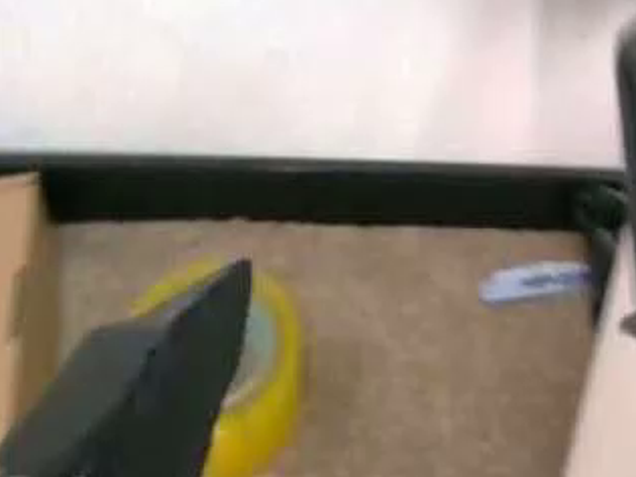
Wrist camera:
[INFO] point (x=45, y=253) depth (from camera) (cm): 53.5
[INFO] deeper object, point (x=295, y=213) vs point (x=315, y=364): point (x=295, y=213)
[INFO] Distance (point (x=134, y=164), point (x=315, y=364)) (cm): 19.8
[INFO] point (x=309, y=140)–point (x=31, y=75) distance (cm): 20.5
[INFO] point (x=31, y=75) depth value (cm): 53.1
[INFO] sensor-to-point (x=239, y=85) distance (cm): 52.8
